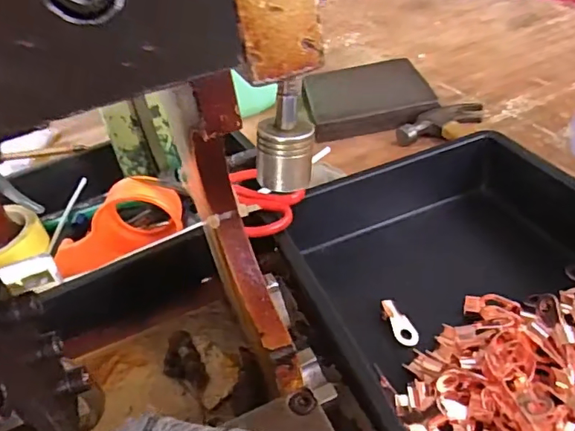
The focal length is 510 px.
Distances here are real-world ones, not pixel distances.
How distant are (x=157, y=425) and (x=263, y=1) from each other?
0.155 metres

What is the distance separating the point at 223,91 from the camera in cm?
18.4

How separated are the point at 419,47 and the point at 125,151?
574mm

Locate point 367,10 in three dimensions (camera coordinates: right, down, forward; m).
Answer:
(0.173, -0.439, 1.081)

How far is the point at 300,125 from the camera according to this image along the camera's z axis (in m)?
0.223

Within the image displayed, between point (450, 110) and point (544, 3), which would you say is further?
point (544, 3)

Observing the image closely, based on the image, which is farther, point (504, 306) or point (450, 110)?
point (450, 110)

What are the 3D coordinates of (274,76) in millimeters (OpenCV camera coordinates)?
(-2, -27, 97)

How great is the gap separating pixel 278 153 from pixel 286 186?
0.054 ft

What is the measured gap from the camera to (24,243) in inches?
18.37

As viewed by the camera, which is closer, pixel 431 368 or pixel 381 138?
pixel 431 368

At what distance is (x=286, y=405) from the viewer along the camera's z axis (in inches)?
10.49

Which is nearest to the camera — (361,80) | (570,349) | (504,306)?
(570,349)

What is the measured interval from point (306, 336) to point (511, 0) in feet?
3.014

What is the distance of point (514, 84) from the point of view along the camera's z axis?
2.303 ft

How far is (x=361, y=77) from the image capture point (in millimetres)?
726

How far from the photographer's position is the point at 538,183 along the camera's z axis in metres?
0.464

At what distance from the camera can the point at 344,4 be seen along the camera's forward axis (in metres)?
1.152

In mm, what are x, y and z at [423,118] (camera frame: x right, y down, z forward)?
(168, -120, 620)

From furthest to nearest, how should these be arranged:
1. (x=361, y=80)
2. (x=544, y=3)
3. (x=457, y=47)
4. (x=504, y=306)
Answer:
(x=544, y=3) > (x=457, y=47) > (x=361, y=80) > (x=504, y=306)

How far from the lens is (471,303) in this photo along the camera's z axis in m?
0.389

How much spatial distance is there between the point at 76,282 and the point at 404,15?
0.868 metres

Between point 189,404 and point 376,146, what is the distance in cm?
39.0
